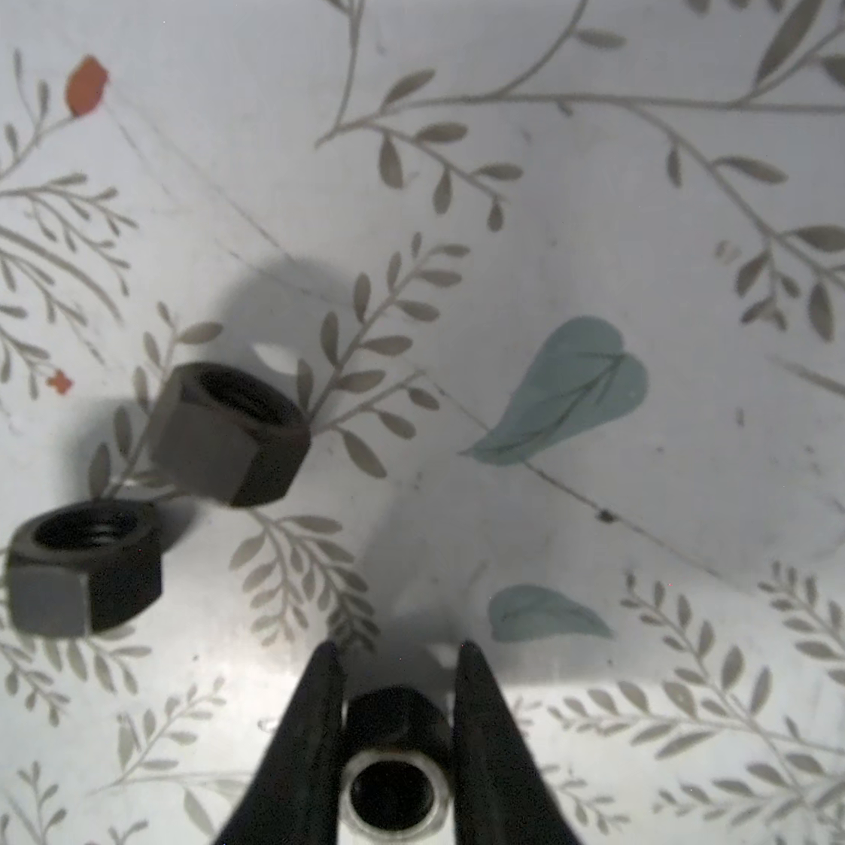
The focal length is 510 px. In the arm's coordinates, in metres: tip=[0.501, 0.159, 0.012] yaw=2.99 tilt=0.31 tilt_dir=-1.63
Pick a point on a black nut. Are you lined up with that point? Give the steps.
Black nut: pixel (396, 723)
Where the gripper would land: (395, 671)
Gap right in the picture ≈ 0.001 m
Gap up in the picture ≈ -0.002 m
Picture right, in the arm's axes = (cos(yaw), sin(yaw)) = (cos(2.99), sin(2.99)) = (-0.989, 0.151)
Picture up, in the arm's axes = (-sin(yaw), cos(yaw)) = (-0.151, -0.989)
Move = gap right × picture right + gap up × picture up = 0.001 × (-0.989, 0.151) + (-0.002) × (-0.151, -0.989) = (-0.001, 0.002) m
Target = tip + move = (0.501, 0.159) + (-0.001, 0.002) = (0.500, 0.161) m
Distance to move = √((-0.001)² + 0.002²) = 0.002 m
Lined up (within 0.02 m)? 0.002 < 0.02, so yes
